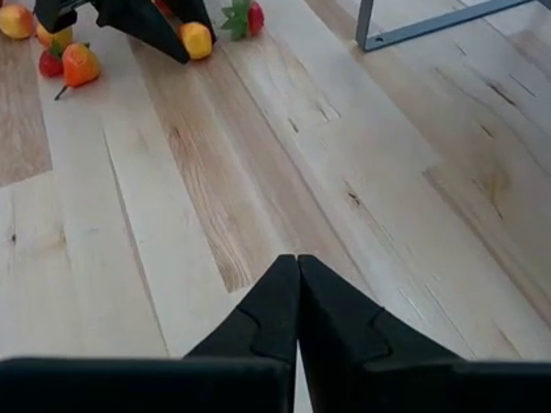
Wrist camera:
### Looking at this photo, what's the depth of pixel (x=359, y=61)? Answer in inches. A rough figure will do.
Roughly 14 inches

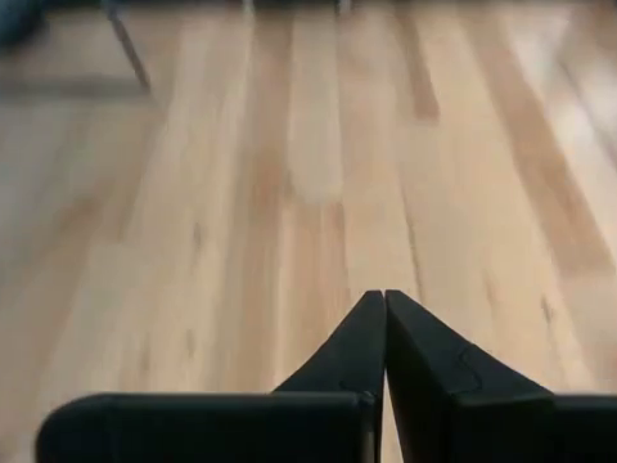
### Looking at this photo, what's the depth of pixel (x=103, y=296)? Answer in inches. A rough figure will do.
Roughly 11 inches

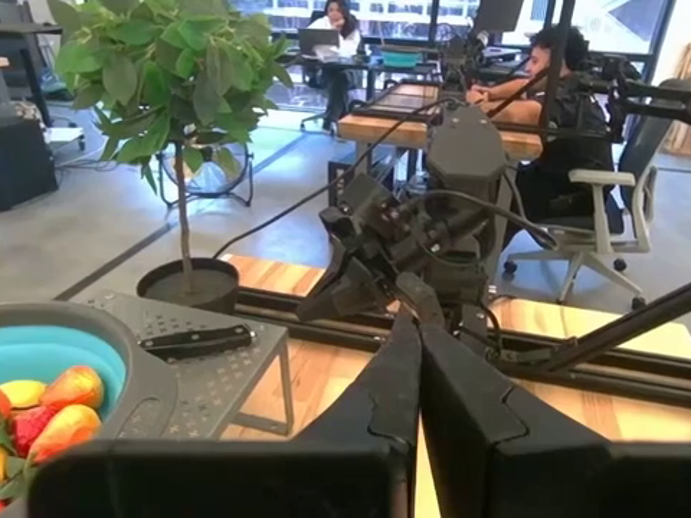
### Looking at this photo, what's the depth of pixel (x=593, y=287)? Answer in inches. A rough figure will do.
Roughly 90 inches

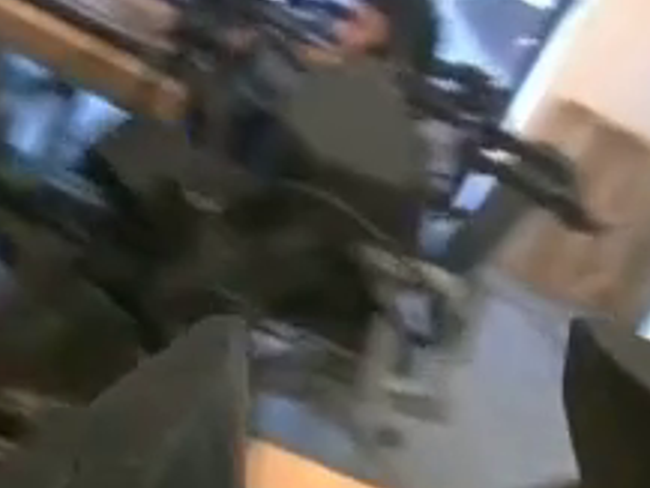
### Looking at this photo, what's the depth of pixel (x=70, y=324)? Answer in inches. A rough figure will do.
Roughly 16 inches

